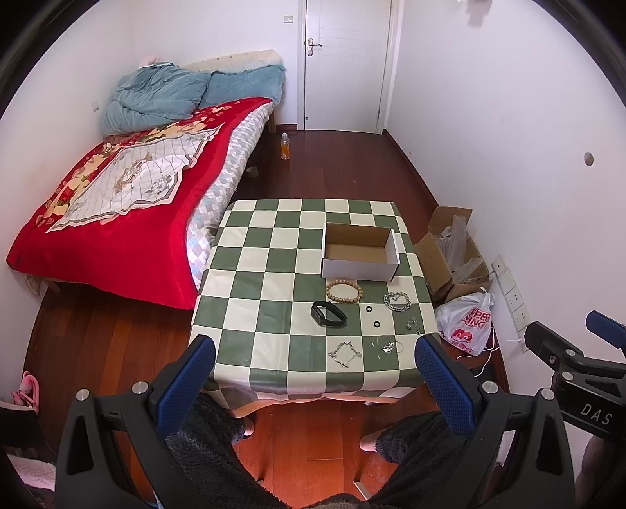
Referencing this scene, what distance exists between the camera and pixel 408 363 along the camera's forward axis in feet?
1.49

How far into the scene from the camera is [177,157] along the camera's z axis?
2.853ft

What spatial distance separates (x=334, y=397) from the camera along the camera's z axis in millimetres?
494

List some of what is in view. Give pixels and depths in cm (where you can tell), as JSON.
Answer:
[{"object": "thin silver chain", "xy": [344, 352]}, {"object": "bottle", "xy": [285, 146], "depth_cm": 178.9}, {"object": "silver chain bracelet", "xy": [398, 301]}, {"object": "open white cardboard box", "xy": [360, 251], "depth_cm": 64.9}, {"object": "wooden bead bracelet", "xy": [344, 290]}, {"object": "green-and-cream checked table", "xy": [273, 274], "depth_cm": 59.4}]

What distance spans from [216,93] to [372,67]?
1.53m

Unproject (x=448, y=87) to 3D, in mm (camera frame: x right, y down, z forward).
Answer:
(844, -1120, 1026)

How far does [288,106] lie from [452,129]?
5.667 ft

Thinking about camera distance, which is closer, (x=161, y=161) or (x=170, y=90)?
(x=161, y=161)

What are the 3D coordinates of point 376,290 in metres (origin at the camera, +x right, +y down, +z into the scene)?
(0.151, 0.062, 0.571)

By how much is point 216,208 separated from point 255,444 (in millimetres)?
860

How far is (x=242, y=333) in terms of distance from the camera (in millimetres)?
492

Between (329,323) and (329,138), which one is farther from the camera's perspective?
(329,138)

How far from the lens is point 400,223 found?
2.392ft

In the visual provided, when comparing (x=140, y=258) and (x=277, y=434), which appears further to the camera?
(x=277, y=434)

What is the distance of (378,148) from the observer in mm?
2109

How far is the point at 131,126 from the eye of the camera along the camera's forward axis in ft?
4.29

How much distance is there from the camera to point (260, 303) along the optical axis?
0.54 m

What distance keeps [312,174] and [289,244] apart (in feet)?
4.08
